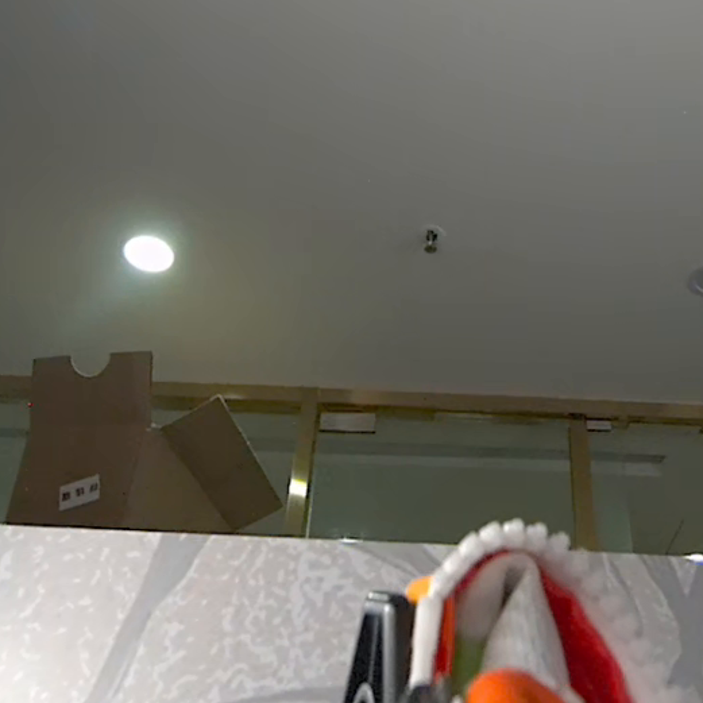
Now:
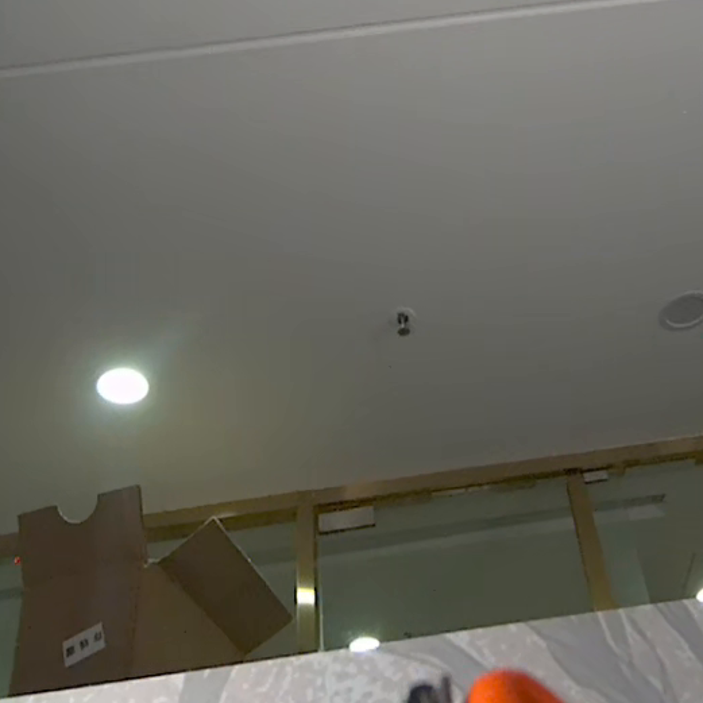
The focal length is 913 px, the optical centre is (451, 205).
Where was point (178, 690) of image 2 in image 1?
[153, 548]
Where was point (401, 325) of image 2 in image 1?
[428, 243]
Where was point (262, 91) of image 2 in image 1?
out of view
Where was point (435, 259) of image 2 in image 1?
[472, 182]
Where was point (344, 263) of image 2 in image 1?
[381, 170]
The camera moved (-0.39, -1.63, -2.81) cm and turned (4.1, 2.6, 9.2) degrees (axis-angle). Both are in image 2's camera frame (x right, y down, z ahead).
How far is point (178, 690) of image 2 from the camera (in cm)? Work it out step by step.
Same point in image 1: (153, 548)
Lens distortion: small, but non-square pixels can throw off triangulation
Depth by eye: about 68.6 cm
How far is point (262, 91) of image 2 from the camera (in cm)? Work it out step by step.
Same point in image 1: out of view, so can't triangulate
Depth by eye: about 167.9 cm
